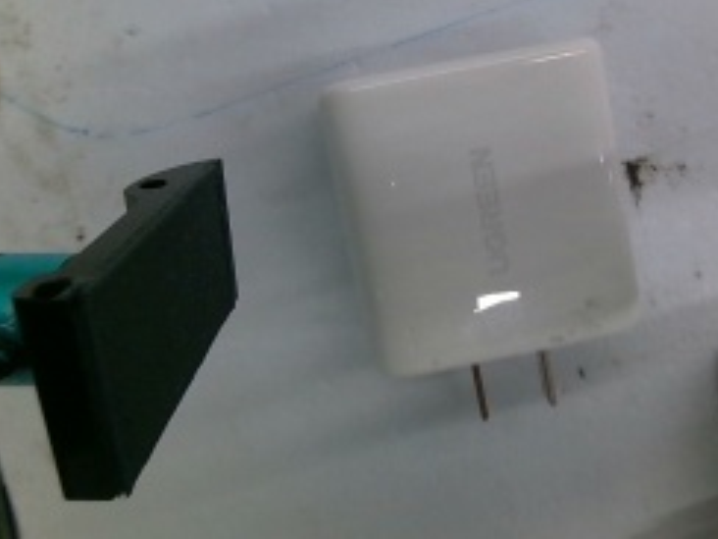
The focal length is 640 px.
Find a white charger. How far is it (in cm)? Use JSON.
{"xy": [481, 189], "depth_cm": 10.1}
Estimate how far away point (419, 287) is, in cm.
10.3
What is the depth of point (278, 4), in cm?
12.3
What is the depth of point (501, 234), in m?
0.102
